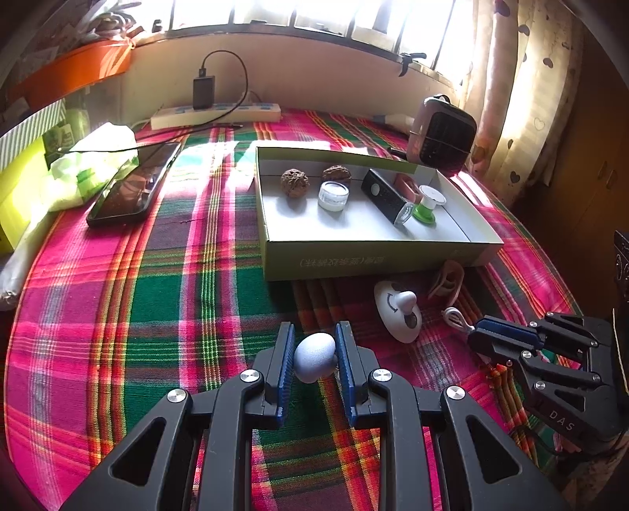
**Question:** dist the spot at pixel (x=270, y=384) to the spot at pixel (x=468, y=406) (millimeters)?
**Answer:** My estimate is 67 mm.

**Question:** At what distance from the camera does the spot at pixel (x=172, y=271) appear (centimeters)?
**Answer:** The depth is 15.1 cm.

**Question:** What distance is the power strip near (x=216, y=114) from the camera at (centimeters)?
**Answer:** The camera is 35.5 cm from the power strip near (x=216, y=114).

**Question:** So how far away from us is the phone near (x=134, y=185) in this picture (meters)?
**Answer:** Approximately 0.204 m.

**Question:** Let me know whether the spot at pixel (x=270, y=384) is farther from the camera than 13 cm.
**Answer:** no

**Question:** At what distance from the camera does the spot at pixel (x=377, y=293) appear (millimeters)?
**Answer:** That's 149 mm.

